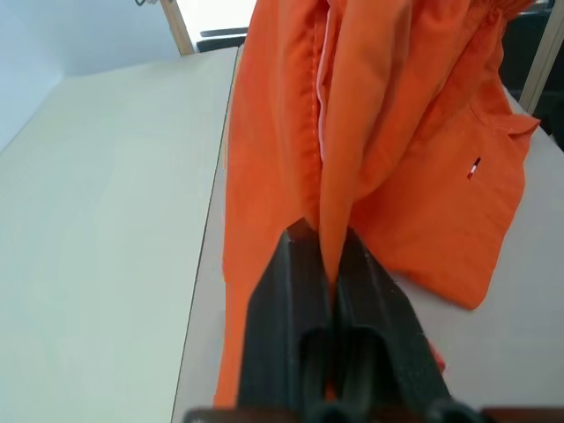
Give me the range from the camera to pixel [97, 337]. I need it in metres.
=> 0.300 metres
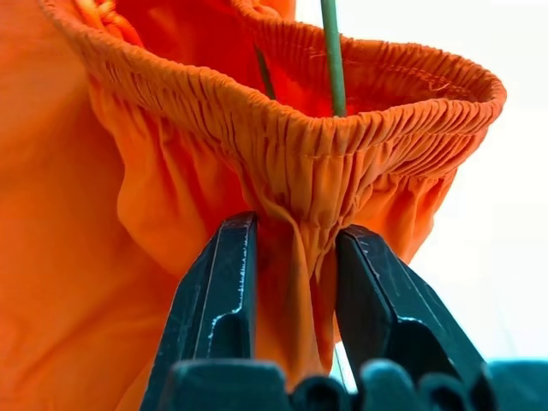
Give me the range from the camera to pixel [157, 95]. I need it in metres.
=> 0.089 metres
